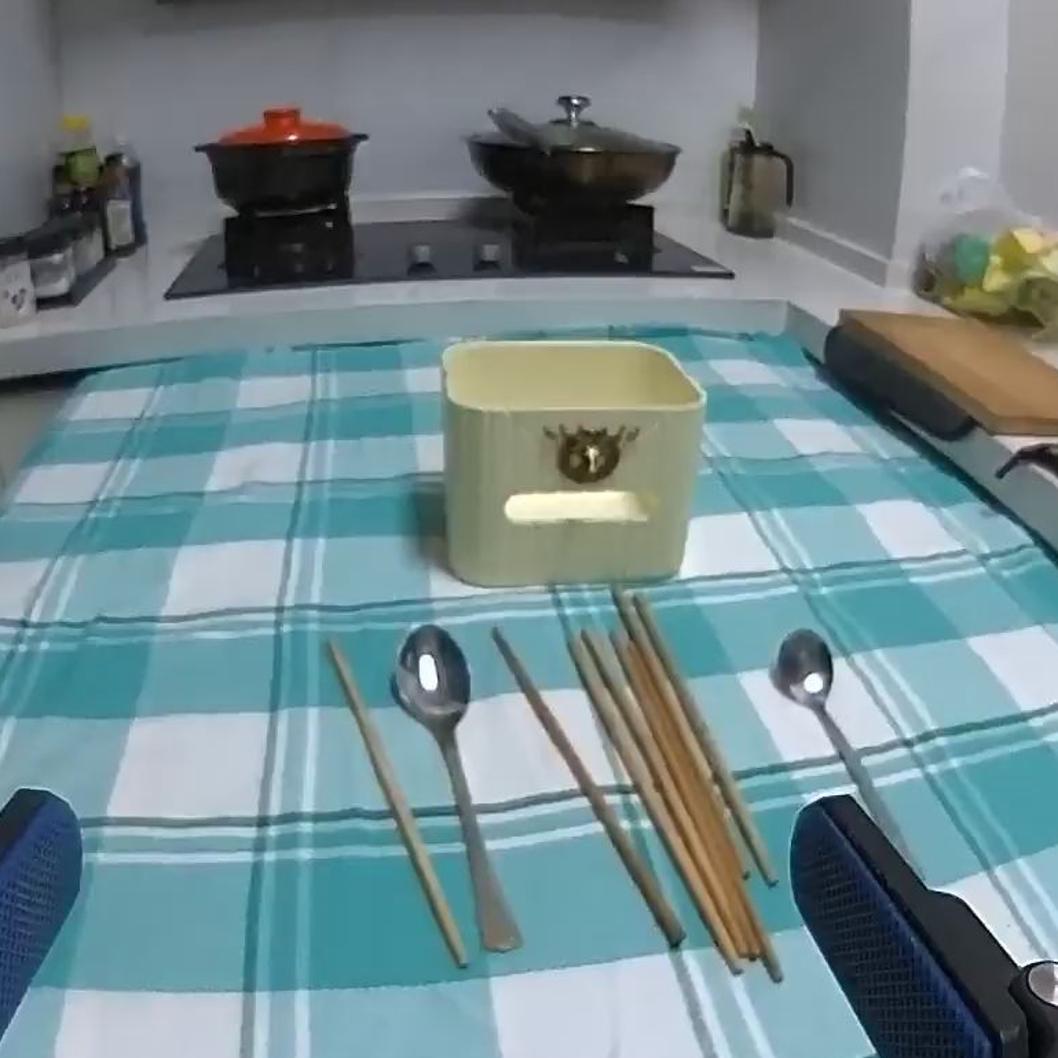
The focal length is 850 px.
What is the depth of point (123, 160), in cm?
120.8
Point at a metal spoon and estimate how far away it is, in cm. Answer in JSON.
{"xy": [434, 669], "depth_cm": 44.6}
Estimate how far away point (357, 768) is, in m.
0.41
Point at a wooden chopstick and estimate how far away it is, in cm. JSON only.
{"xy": [341, 669], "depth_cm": 47.4}
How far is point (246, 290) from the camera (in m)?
0.98
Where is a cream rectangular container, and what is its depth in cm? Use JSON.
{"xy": [571, 446], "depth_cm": 49.1}
